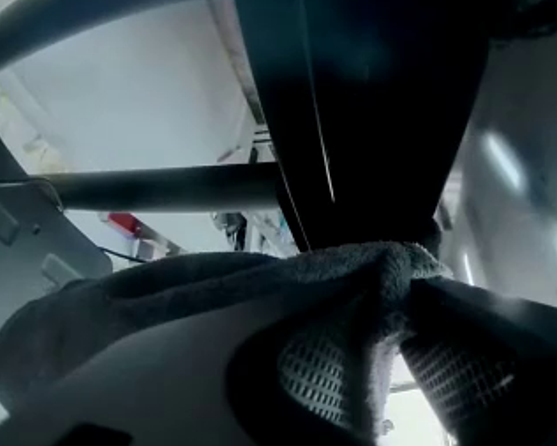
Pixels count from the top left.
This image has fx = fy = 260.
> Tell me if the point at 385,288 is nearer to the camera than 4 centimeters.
No
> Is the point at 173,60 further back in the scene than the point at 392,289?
Yes
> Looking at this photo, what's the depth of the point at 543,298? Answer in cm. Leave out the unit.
207.7
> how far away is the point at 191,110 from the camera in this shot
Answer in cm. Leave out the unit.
76.5
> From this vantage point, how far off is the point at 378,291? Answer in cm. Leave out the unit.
9.3
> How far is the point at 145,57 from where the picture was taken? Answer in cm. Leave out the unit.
56.8
